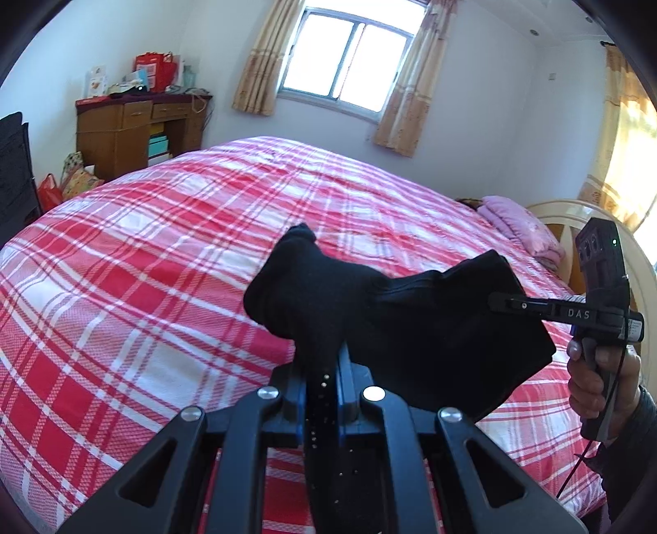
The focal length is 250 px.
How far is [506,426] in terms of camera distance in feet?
0.60

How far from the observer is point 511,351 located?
12.4cm

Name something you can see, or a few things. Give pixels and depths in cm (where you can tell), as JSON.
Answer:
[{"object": "pink blanket", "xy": [522, 230], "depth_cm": 93.6}, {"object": "black pants", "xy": [431, 328], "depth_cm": 13.0}, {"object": "red plaid bed", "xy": [164, 267], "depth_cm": 21.0}, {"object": "headboard", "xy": [575, 230]}]

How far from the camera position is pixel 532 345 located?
4.68 inches

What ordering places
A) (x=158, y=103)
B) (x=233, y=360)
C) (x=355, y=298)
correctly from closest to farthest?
(x=355, y=298) → (x=233, y=360) → (x=158, y=103)

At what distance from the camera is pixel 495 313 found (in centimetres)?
13.1

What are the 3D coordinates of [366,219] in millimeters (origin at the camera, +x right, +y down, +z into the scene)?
(94, -123, 496)

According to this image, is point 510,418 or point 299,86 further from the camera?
point 299,86

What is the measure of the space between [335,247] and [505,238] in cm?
106.2

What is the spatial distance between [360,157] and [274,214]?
176.8 cm

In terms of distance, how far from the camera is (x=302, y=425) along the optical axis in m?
0.07

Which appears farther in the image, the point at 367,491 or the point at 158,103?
the point at 158,103

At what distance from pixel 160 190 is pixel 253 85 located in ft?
5.98

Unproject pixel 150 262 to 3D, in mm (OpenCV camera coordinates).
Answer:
(-167, -17, 206)

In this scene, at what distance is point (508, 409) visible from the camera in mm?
204

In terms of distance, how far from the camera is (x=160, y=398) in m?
0.12

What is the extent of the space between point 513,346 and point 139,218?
1.278ft

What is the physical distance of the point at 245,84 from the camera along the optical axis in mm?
1478
